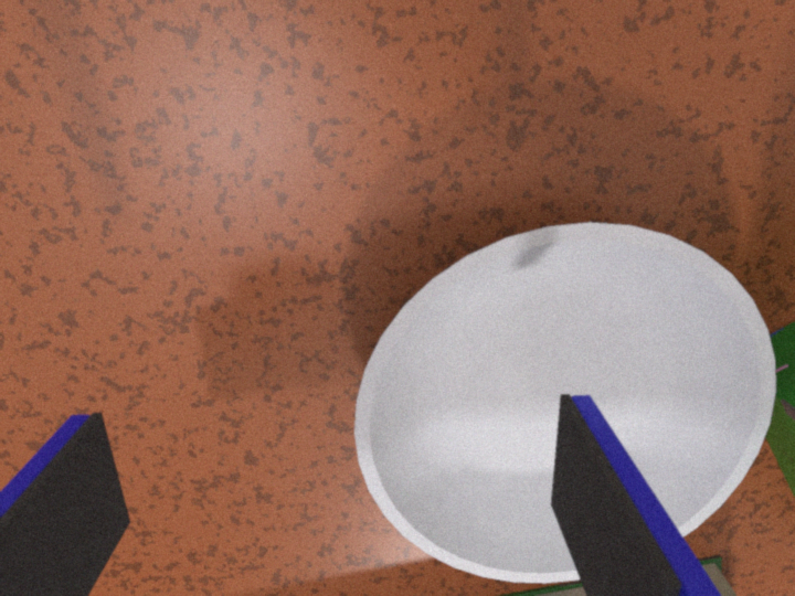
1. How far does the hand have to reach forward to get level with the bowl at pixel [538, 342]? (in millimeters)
32 millimeters
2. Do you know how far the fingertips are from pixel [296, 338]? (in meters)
0.038 meters
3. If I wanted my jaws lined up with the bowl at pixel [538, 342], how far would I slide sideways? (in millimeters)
right 41 millimeters
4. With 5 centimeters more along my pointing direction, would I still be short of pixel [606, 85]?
no
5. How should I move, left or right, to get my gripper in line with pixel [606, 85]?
right
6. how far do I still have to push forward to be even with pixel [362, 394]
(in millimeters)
18 millimeters
